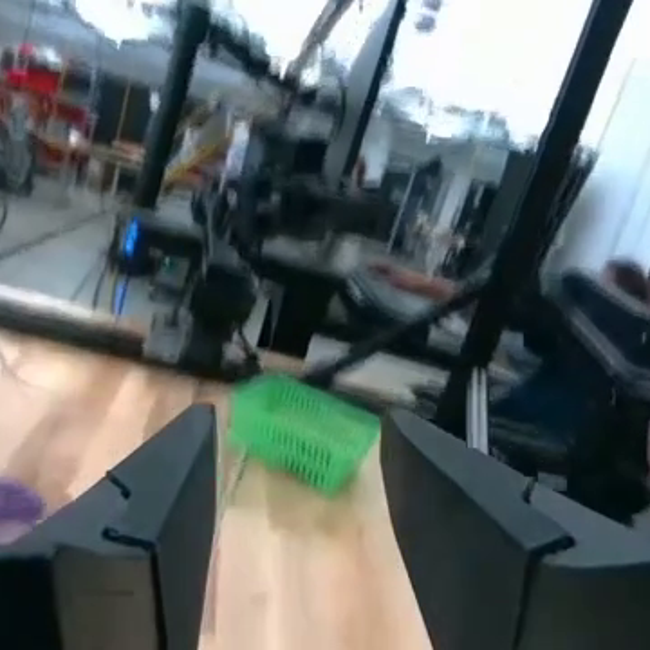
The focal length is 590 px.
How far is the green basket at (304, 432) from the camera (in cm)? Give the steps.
Physical size ≈ 15.1 cm
Opposite edges: (233, 395), (362, 460)
Size in pixels = √((362 - 233)² + (460 - 395)²) = 144 px
Depth = focal length × physical size / size in pixels = 590 × 15.1 / 144 = 61.9 cm
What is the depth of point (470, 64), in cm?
302.5
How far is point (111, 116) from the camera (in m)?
3.559
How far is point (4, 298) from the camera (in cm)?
76.5
